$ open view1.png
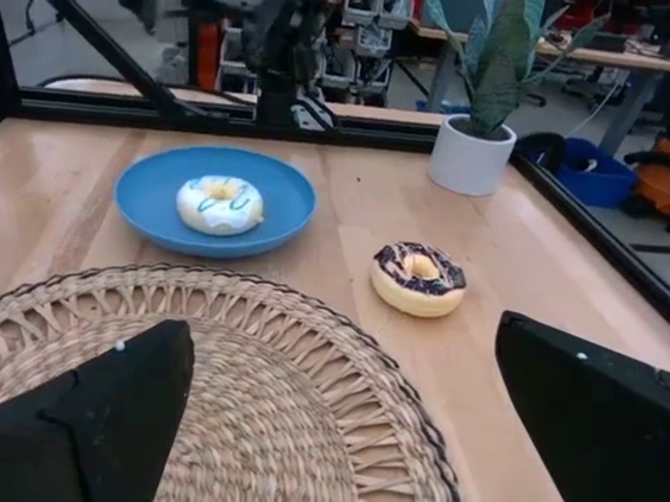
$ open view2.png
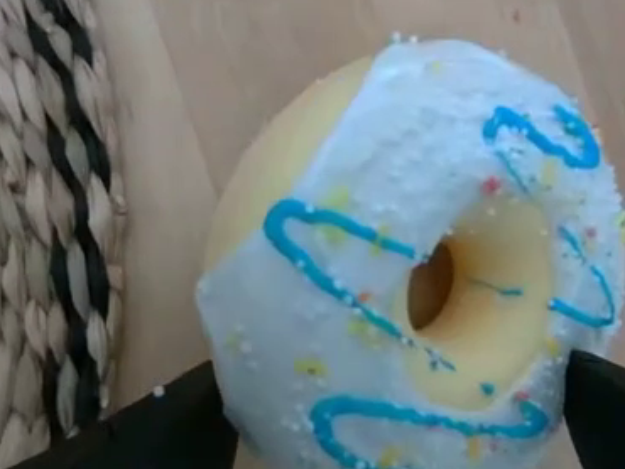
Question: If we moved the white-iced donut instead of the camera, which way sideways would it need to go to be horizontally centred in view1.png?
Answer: Right

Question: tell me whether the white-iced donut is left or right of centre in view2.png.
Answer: Right

